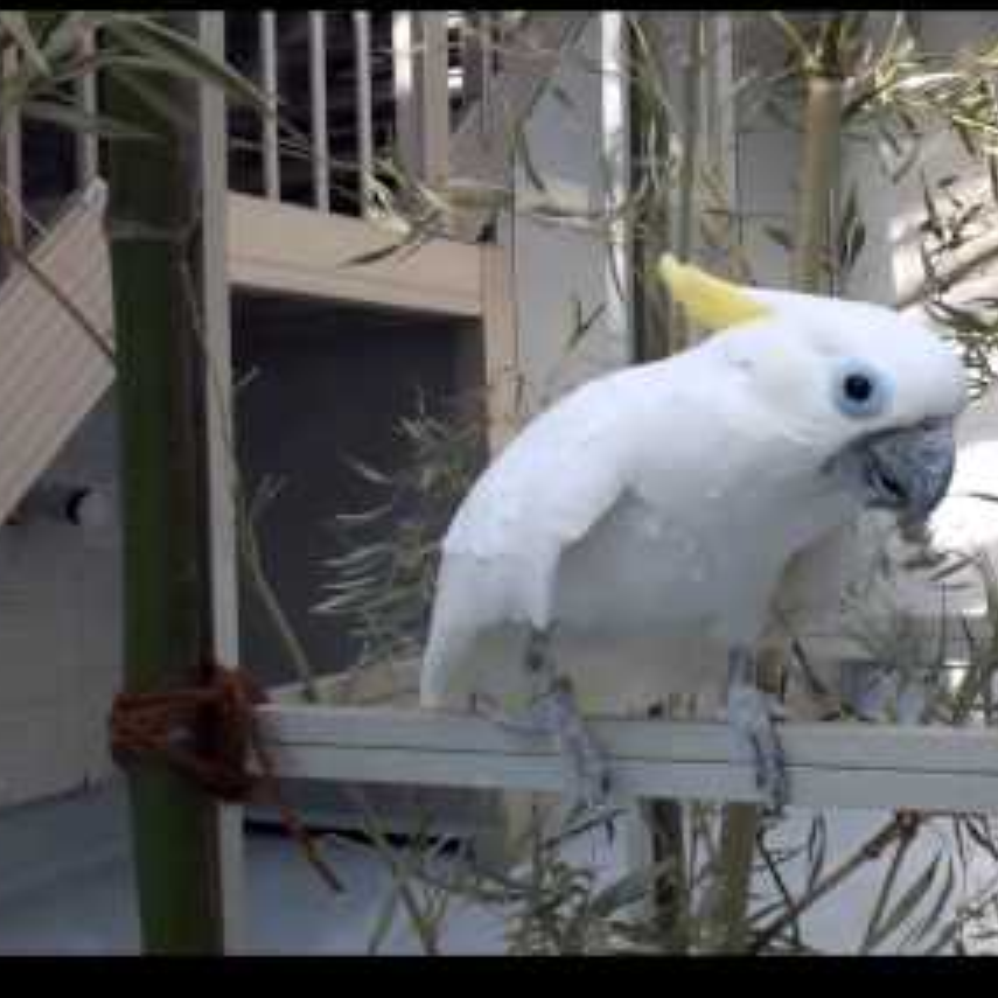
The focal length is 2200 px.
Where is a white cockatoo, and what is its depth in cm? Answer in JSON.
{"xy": [681, 516], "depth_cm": 122.1}
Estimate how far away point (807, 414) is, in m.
1.166
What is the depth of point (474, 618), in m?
1.255
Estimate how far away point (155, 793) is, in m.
1.278
